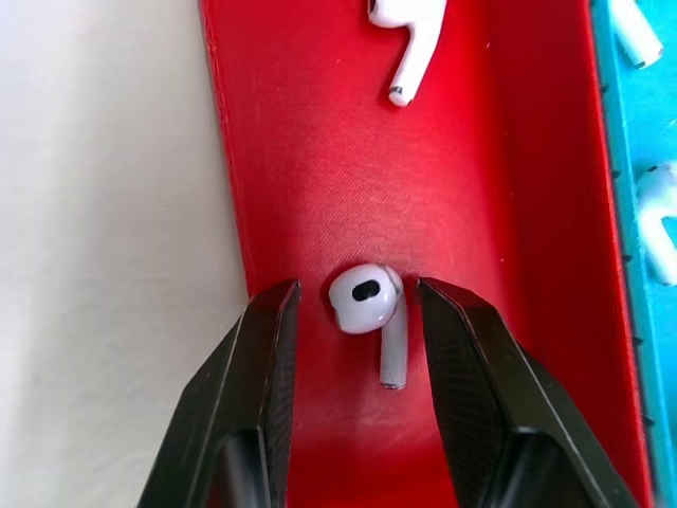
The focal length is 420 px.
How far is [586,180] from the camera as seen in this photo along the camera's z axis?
0.092m

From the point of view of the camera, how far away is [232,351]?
6.7cm

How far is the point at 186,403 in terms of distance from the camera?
6.1 cm

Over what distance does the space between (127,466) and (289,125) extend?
0.094 metres

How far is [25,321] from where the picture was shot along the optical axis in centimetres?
9.9

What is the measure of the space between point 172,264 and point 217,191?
2.1 cm

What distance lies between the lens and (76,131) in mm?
102

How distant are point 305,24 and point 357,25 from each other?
13 millimetres

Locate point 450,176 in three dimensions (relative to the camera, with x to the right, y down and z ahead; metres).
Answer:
(0.030, -0.020, 0.108)

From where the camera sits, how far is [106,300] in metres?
0.103

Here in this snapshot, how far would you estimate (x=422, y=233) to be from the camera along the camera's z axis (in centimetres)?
10.8

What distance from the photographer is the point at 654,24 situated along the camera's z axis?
0.122 m

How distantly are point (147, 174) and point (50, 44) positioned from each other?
0.039m

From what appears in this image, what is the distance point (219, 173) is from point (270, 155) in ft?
0.044

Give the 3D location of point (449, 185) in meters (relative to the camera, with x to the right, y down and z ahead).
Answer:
(0.030, -0.017, 0.108)

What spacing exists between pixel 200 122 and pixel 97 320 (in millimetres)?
55

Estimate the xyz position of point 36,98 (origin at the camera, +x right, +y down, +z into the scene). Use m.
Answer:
(-0.072, -0.038, 0.101)

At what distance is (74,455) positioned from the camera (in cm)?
9.9
